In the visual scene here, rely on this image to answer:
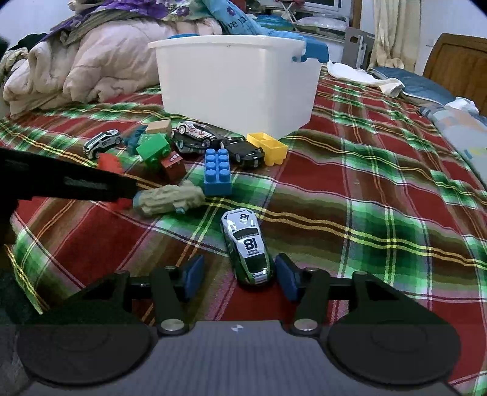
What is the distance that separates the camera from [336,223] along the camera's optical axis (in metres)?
0.179

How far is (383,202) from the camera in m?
0.202

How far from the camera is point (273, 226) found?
0.593 ft

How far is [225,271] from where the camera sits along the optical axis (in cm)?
15.7

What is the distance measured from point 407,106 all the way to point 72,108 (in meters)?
1.079

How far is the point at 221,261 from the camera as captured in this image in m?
0.163

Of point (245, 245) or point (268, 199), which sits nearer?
point (245, 245)

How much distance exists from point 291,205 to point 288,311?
9.3 centimetres

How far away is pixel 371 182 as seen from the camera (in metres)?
0.238

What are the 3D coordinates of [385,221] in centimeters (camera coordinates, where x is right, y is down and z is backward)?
(13.5, 1.5, -18.1)

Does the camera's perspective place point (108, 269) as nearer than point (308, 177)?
Yes

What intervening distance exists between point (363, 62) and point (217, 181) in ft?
7.092

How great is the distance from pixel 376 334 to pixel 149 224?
184mm

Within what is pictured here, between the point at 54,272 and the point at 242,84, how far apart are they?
28.3 centimetres

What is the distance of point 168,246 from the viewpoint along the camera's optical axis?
173 mm

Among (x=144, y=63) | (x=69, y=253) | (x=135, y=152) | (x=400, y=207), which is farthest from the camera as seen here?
(x=144, y=63)

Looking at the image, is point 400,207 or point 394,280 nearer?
point 394,280

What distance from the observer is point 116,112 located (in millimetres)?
394

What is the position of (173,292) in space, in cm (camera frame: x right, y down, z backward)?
(-2.4, 3.1, -7.5)

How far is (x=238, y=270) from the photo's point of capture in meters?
0.142

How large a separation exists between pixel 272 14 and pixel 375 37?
4.137ft

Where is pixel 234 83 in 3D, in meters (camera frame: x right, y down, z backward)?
(-0.007, -0.148, -0.250)

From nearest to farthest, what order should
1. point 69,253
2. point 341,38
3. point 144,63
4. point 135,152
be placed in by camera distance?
1. point 69,253
2. point 135,152
3. point 144,63
4. point 341,38
